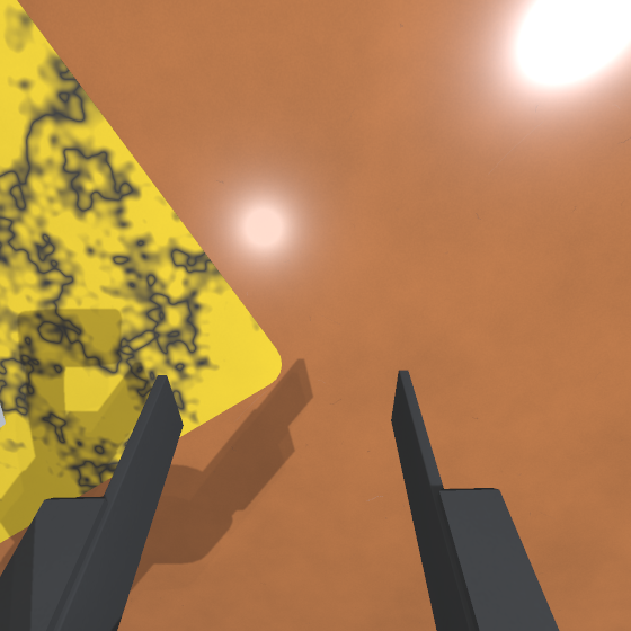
Please tell me the depth of the surface at <611, 463> as seen from the camera. Answer in a sentence. -> It's about 19.6 cm away.
Need to know if the surface at <452, 168> is further from the camera than the surface at <454, 339>. -> no
Give the depth of the surface at <308, 460> relative to the camera. Answer in a sentence. -> It's about 20.2 cm away.
Could you estimate how far the surface at <101, 254> is from the camera? Tell me briefly. -> 17.0 cm or so.
What's the camera's distance to the surface at <265, 234>? Answer in a sentence. -> The camera is 16.5 cm from the surface at <265, 234>.
